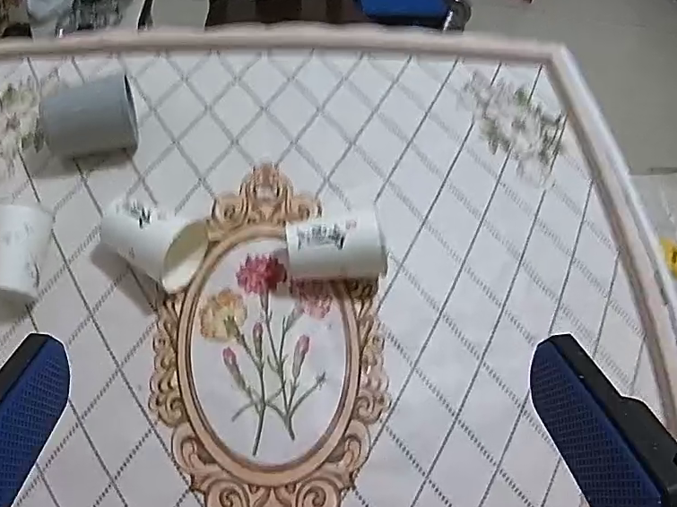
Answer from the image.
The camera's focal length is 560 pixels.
Q: After mirroring the image top-to-bottom, which would appear higher, the white paper cup seen at column 167, row 244 or the grey cylindrical cup seen at column 91, row 116?
A: the grey cylindrical cup
B: the white paper cup
A: B
Q: For a person standing where the camera is and facing the same way, which hand, right or left, is farther from the grey cylindrical cup seen at column 91, row 116?
A: left
B: right
A: B
Q: If y grows downward from the top of the photo, does the white paper cup seen at column 167, row 244 have a smaller y than the grey cylindrical cup seen at column 91, row 116?
A: yes
B: no
A: B
